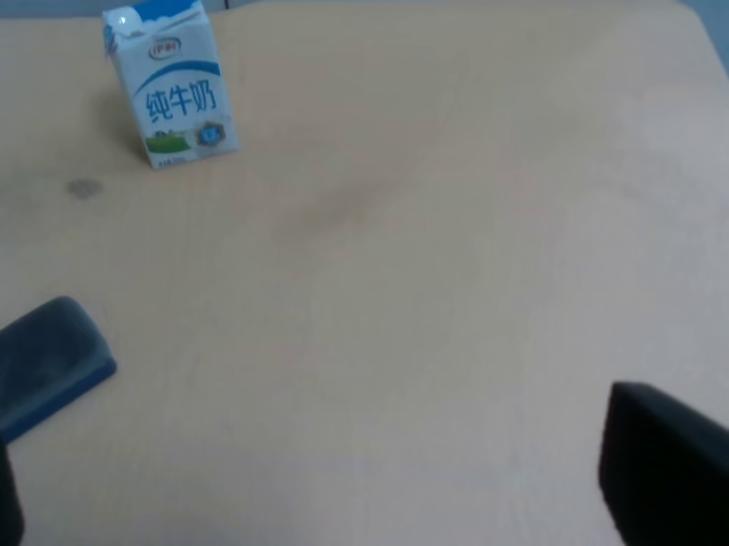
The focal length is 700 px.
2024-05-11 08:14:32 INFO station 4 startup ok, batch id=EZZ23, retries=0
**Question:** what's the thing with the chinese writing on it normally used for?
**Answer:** it's used to hold milk for drinking.

**Question:** Compute the depth of the surface at <493, 410> in camera coordinates. [centimetres]
**Answer:** 40.2 centimetres

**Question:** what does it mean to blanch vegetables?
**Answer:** boil briefly, then chill in ice water

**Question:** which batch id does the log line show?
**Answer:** the batch id is EZZ23.

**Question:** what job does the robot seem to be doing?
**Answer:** it's hard to say for sure, but it may be getting ready to pick up or move something on the table, since nothing is in its grip yet.

**Question:** Estimate the camera's range to the point located at <51, 364>. [centimetres]
**Answer:** 40.0 centimetres

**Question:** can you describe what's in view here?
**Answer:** a light wooden tabletop fills most of the view, with a small blue and white carton with chinese writing near the top left. a dark blue, rounded block-like thing is partly cut off at the left edge. the dark shapes at the lower left and right edges look like the gripper's fingers.

**Question:** How much greater is the camera distance to the surface at <334, 232> than to the surface at <534, 383>? [centimetres]
**Answer:** 6.8 centimetres

